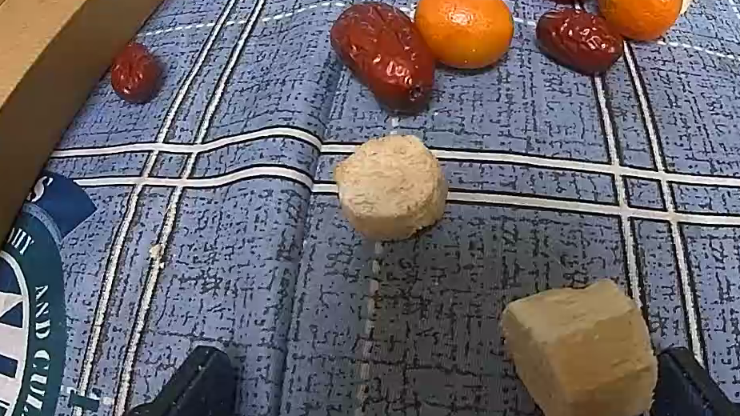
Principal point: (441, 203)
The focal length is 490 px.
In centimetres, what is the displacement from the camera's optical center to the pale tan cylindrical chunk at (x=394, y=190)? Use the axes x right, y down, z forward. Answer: (-1.2, -0.4, 12.1)
